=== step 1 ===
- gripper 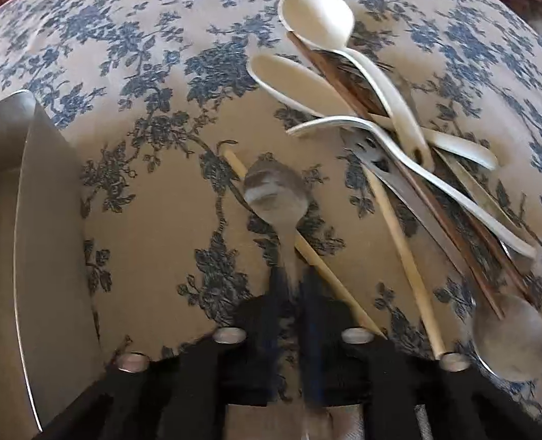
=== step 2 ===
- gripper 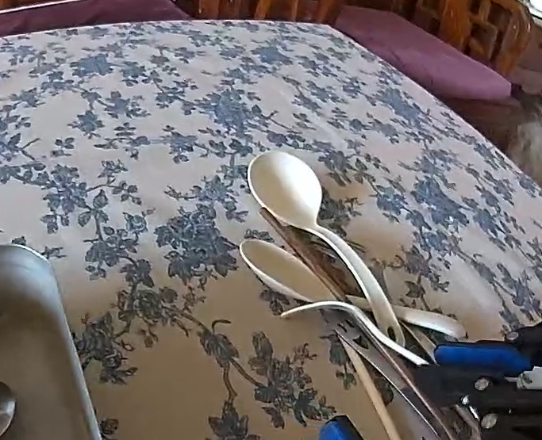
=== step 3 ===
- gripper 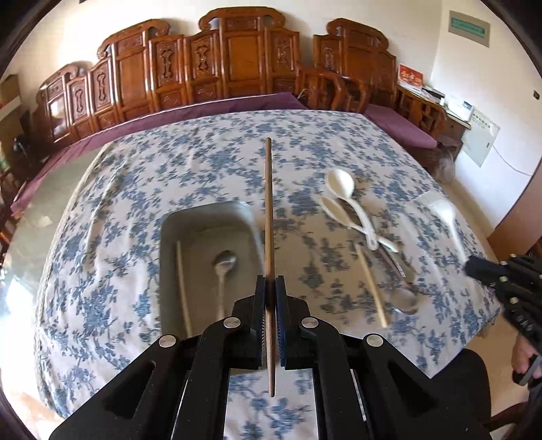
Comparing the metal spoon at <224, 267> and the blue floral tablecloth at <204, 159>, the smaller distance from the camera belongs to the metal spoon.
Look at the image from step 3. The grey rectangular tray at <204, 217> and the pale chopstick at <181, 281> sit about 94 mm from each other.
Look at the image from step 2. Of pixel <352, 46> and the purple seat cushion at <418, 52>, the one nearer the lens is pixel <352, 46>.
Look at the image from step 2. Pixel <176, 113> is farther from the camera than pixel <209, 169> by 64 mm.
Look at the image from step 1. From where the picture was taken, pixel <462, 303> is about 125 mm away.
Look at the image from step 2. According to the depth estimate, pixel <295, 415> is 234 mm from the camera.
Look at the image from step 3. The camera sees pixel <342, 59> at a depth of 994 mm.
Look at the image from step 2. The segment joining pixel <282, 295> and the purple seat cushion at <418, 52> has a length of 1037 mm.
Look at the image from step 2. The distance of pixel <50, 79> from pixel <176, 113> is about 152 mm.
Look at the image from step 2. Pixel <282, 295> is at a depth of 296 mm.
